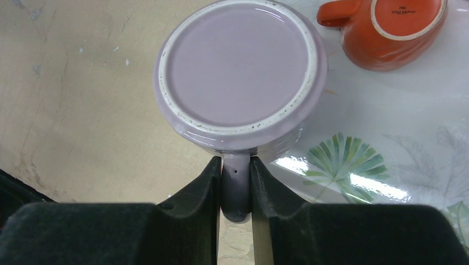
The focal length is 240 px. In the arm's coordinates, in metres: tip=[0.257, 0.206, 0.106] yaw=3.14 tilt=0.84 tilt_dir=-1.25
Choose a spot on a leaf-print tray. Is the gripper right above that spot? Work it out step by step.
Leaf-print tray: pixel (380, 152)
Going straight down, the gripper lands at: (268, 141)
Gap right in the image: about 0.097 m
Gap up in the image: about -0.005 m
Image right, in the arm's axes = (cos(yaw), sin(yaw)) = (cos(3.14), sin(3.14)) = (-1.000, 0.002)
Image up, in the arm's axes = (-sin(yaw), cos(yaw)) = (-0.002, -1.000)
Move = gap right * image right + gap up * image up = 0.097 * (-1.000, 0.002) + (-0.005) * (-0.002, -1.000) = (-0.097, 0.005) m
Goal = tip + move = (0.257, 0.206) + (-0.097, 0.005) = (0.160, 0.211) m
Length of the move = sqrt((-0.097)^2 + 0.005^2) = 0.097 m
Lined up (within 0.02 m)? 0.097 >= 0.02, so no
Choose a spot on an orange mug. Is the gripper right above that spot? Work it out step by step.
Orange mug: pixel (391, 27)
Going straight down, the gripper lands at: (268, 141)
Gap right in the image: about 0.087 m
Gap up in the image: about 0.080 m
Image right, in the arm's axes = (cos(yaw), sin(yaw)) = (cos(3.14), sin(3.14)) = (-1.000, 0.002)
Image up, in the arm's axes = (-sin(yaw), cos(yaw)) = (-0.002, -1.000)
Move = gap right * image right + gap up * image up = 0.087 * (-1.000, 0.002) + 0.080 * (-0.002, -1.000) = (-0.087, -0.080) m
Goal = tip + move = (0.257, 0.206) + (-0.087, -0.080) = (0.170, 0.126) m
Length of the move = sqrt((-0.087)^2 + (-0.080)^2) = 0.118 m
Lined up (within 0.02 m)? 0.118 >= 0.02, so no
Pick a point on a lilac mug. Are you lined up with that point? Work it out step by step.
Lilac mug: pixel (240, 73)
Going straight down, the gripper lands at: (268, 141)
Gap right in the image: about 0.006 m, ignoring height (the point only appears left of the landing spot because of the viewpoint)
Gap up in the image: about 0.051 m
Image right, in the arm's axes = (cos(yaw), sin(yaw)) = (cos(3.14), sin(3.14)) = (-1.000, 0.002)
Image up, in the arm's axes = (-sin(yaw), cos(yaw)) = (-0.002, -1.000)
Move = gap right * image right + gap up * image up = 0.006 * (-1.000, 0.002) + 0.051 * (-0.002, -1.000) = (-0.006, -0.051) m
Goal = tip + move = (0.257, 0.206) + (-0.006, -0.051) = (0.251, 0.155) m
Length of the move = sqrt((-0.006)^2 + (-0.051)^2) = 0.051 m
Lined up (within 0.02 m)? 0.051 >= 0.02, so no
